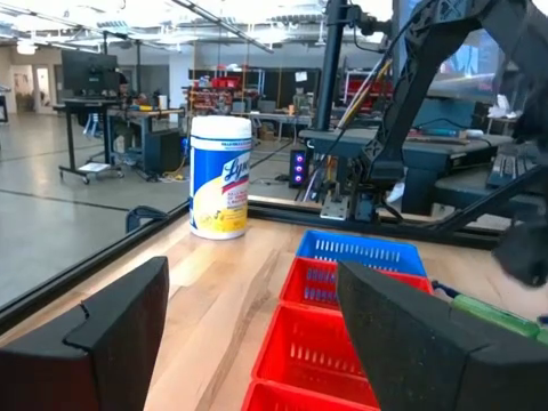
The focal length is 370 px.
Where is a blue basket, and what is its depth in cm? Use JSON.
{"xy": [383, 255], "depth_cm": 52.0}
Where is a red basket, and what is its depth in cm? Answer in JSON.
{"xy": [309, 287], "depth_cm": 46.1}
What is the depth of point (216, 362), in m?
0.349
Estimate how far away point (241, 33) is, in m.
4.619
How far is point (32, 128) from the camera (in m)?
5.083
